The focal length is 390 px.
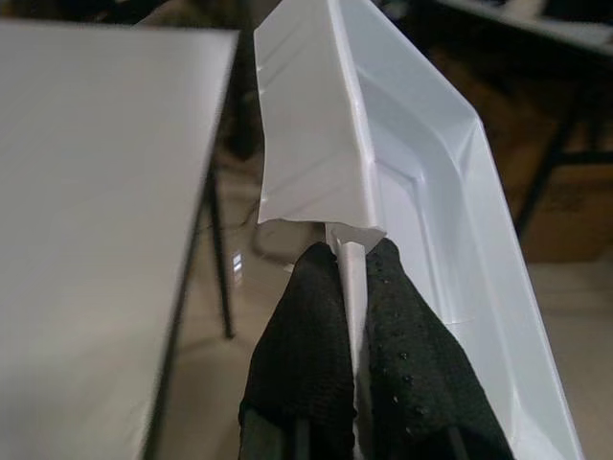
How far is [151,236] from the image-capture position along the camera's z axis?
9.51 inches

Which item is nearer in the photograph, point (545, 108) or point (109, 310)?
point (109, 310)

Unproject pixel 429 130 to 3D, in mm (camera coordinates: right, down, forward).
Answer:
(61, -50, 194)

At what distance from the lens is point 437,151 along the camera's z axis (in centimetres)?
20.0

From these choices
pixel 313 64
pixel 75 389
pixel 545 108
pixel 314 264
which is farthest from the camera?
pixel 545 108

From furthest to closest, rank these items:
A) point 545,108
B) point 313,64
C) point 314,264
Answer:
point 545,108
point 313,64
point 314,264

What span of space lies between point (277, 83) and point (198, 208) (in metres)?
0.166

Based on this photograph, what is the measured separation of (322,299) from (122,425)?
0.142m

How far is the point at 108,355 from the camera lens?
0.184m

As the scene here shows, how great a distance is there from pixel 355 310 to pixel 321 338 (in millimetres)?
11

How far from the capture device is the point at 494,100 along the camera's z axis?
3.308ft

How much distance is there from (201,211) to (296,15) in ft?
0.569

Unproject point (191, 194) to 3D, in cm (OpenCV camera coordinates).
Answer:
(-8.2, -2.5, 27.3)

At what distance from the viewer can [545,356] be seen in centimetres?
18.9

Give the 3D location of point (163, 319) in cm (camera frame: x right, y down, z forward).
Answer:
(-7.5, 4.6, 20.0)

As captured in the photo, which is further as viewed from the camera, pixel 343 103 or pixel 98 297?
pixel 98 297

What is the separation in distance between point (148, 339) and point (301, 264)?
147mm

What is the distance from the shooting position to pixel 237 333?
95.6 centimetres

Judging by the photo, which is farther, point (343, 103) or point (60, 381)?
point (60, 381)

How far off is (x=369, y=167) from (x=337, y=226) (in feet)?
0.045

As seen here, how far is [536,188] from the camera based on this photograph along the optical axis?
84.5 cm

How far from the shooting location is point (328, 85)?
9.7 cm

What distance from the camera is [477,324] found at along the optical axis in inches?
7.52
